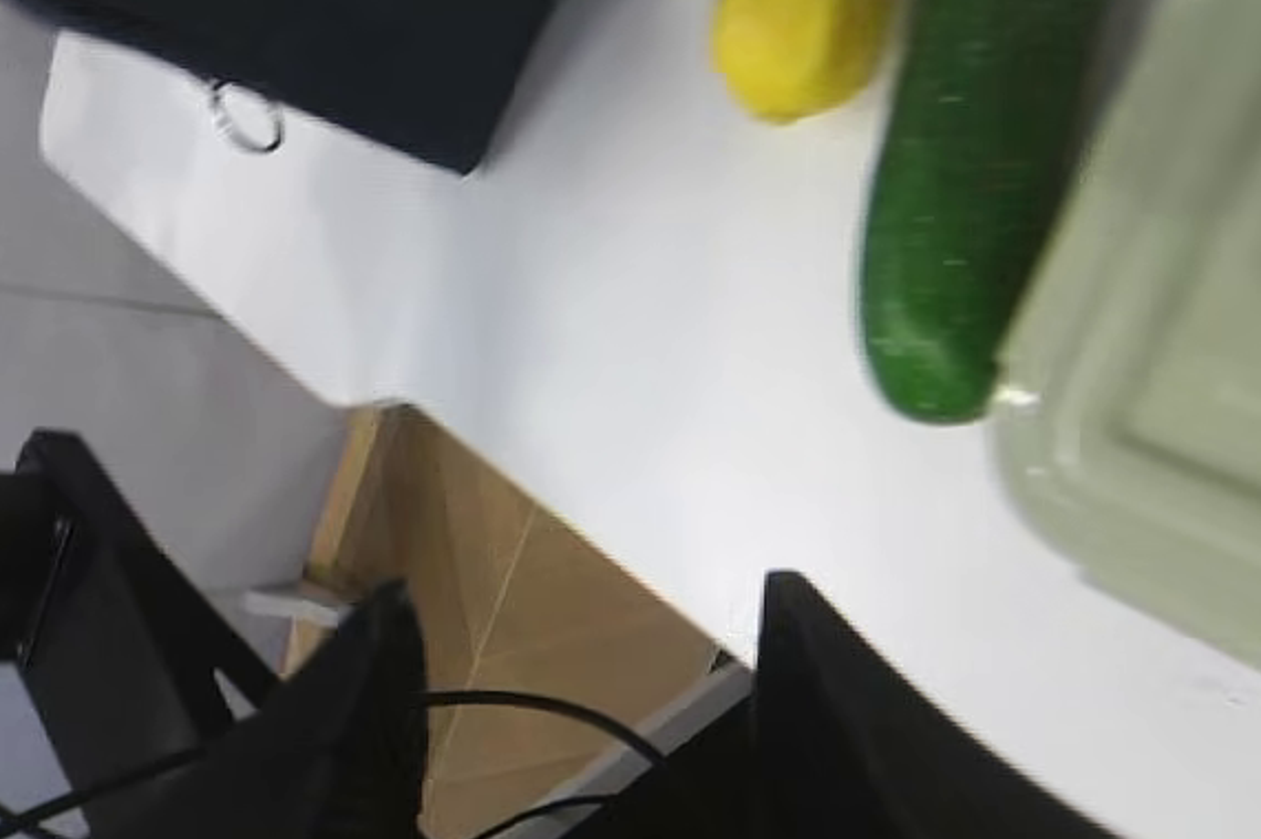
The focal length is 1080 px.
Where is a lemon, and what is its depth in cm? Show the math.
Location: (809, 20)
Opposite edges: (712, 28), (888, 28)
Apparent size = 888 − 712 = 176 px
Actual size ≈ 4.6 cm
Depth = focal length × actual size / apparent size = 1080 × 4.6 / 176 = 28.2 cm
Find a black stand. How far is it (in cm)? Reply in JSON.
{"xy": [80, 595], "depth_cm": 58.0}
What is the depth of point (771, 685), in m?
0.105
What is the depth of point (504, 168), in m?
0.411
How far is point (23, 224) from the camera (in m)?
1.236
